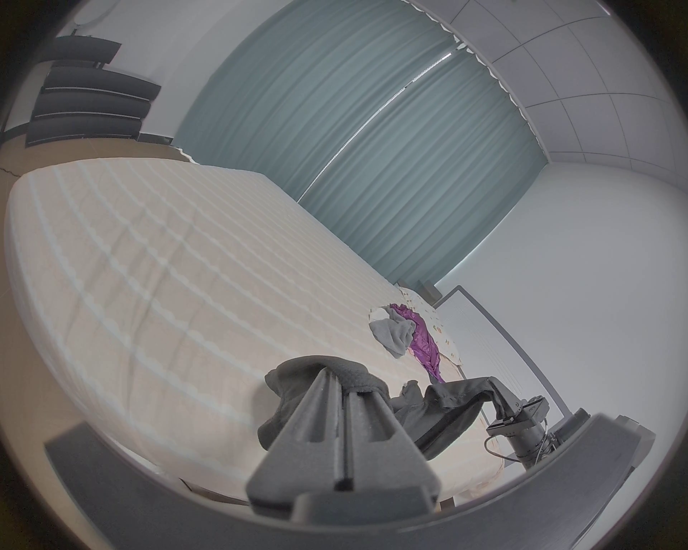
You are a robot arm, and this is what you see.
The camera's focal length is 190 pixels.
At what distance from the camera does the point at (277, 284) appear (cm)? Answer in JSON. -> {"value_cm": 48.0}
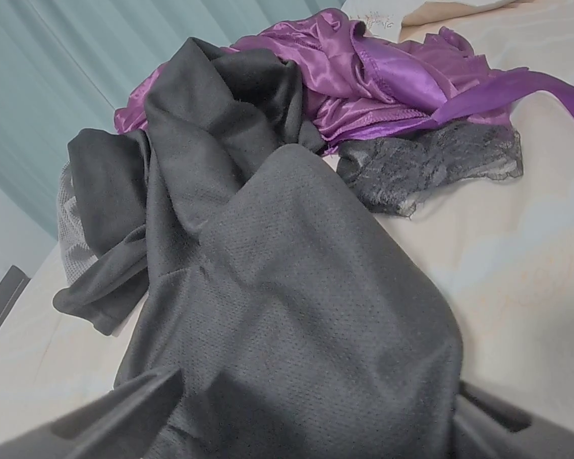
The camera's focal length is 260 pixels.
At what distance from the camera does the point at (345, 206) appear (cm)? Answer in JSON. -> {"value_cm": 9.5}
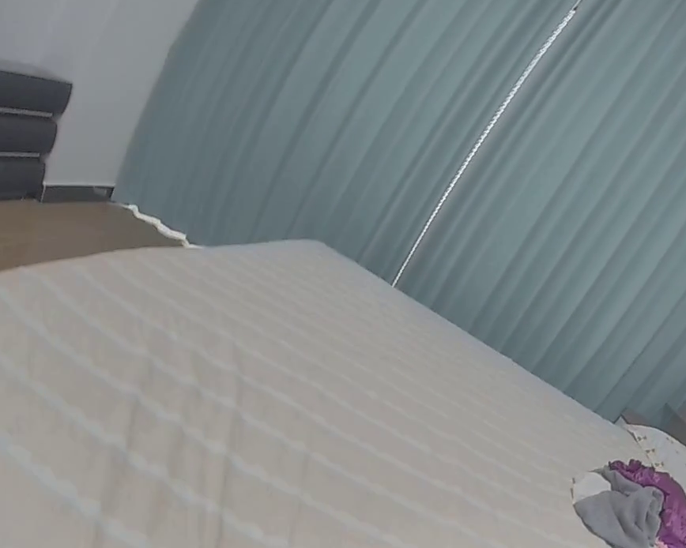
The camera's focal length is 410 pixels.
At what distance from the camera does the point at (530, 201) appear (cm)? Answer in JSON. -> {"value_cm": 170.7}
